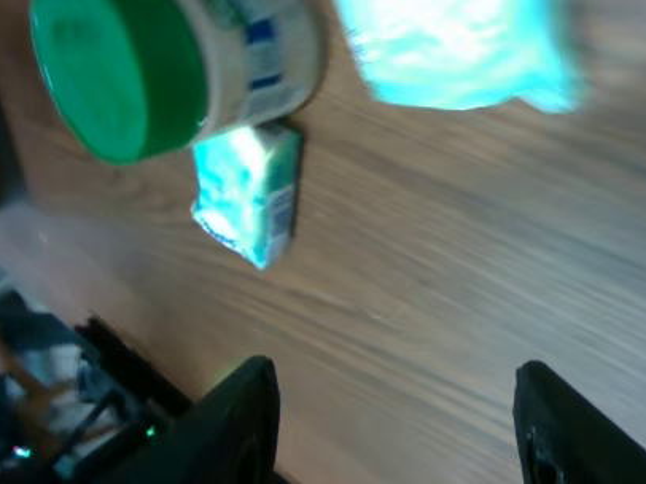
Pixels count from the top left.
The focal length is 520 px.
| lateral and vertical TCP move to the small jar at (177,46) | Left: 2.8in, up: 1.8in |
| the green ribbed lid at (121,64) range from camera | 6.3in |
| lateral and vertical TCP move to the green ribbed lid at (121,64) | Left: 3.4in, up: 1.7in |
| depth of the small jar at (177,46) | 6.4in |
